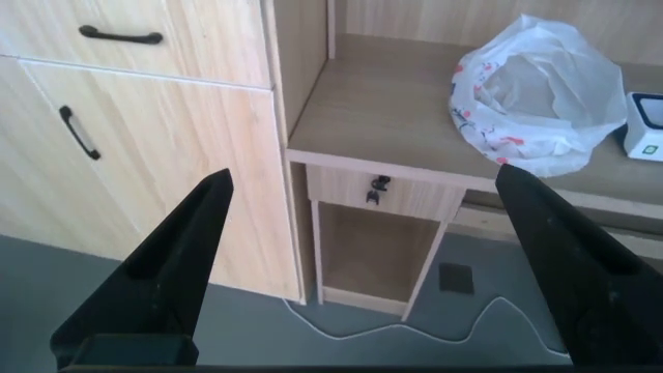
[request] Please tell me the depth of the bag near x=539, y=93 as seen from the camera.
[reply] 683mm.
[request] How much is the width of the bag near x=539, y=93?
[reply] 264mm.
